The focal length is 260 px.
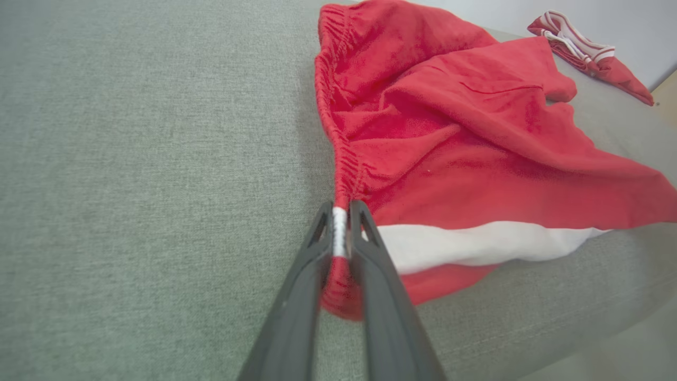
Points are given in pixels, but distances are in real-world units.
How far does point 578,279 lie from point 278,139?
0.752 ft

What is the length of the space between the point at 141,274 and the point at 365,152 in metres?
0.128

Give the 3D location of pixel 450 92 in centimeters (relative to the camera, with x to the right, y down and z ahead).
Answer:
(7.9, -7.7, 17.9)

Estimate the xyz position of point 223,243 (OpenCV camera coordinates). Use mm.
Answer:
(-58, 21, 128)

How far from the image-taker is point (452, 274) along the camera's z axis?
0.493ft

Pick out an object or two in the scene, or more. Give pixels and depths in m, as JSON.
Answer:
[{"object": "red garment", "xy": [475, 157], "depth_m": 0.176}]

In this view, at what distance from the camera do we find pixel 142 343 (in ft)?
0.335

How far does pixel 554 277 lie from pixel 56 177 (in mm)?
302

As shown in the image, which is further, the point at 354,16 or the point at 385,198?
the point at 354,16

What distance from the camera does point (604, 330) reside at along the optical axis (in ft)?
0.541

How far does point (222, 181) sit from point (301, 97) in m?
0.087

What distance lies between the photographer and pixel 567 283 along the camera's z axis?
171mm

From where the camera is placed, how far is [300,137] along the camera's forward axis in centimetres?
16.7

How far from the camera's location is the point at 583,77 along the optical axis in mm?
387

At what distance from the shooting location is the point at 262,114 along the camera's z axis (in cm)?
16.9

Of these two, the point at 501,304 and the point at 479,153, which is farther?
the point at 479,153

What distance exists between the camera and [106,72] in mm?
161
